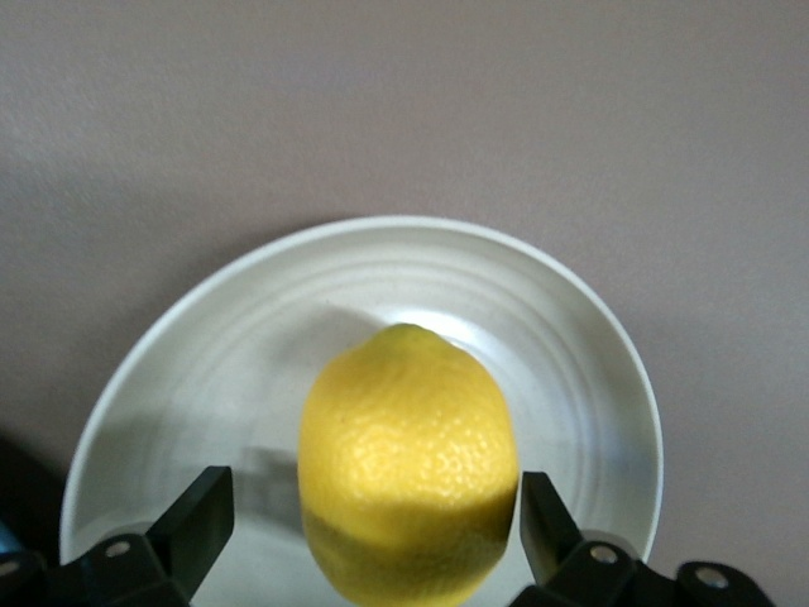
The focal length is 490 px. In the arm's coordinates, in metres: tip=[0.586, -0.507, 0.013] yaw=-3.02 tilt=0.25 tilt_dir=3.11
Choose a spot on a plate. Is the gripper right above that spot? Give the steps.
Plate: at (209, 391)
Spot straight below the gripper: (377, 494)
Error right in the picture: about -0.050 m
Error up in the picture: about 0.040 m
Picture right, in the arm's axes = (cos(yaw), sin(yaw)) = (cos(-3.02), sin(-3.02)) = (-0.993, -0.121)
Picture up, in the arm's axes = (-sin(yaw), cos(yaw)) = (0.121, -0.993)
Move = error right * picture right + error up * picture up = -0.050 * (-0.993, -0.121) + 0.040 * (0.121, -0.993) = (0.054, -0.034) m
Target = tip + move = (0.586, -0.507) + (0.054, -0.034) = (0.640, -0.541) m
Length of the move = sqrt(0.054^2 + (-0.034)^2) = 0.064 m
Lined up (within 0.02 m)? 0.064 >= 0.02, so no
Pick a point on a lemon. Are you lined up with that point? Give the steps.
Lemon: at (408, 468)
Spot straight below the gripper: (377, 494)
Error right in the picture: about 0.000 m
Error up in the picture: about 0.028 m
Picture right, in the arm's axes = (cos(yaw), sin(yaw)) = (cos(-3.02), sin(-3.02)) = (-0.993, -0.121)
Picture up, in the arm's axes = (-sin(yaw), cos(yaw)) = (0.121, -0.993)
Move = error right * picture right + error up * picture up = 0.000 * (-0.993, -0.121) + 0.028 * (0.121, -0.993) = (0.003, -0.028) m
Target = tip + move = (0.586, -0.507) + (0.003, -0.028) = (0.589, -0.535) m
Length of the move = sqrt(0.003^2 + (-0.028)^2) = 0.028 m
Lined up (within 0.02 m)? 0.028 >= 0.02, so no
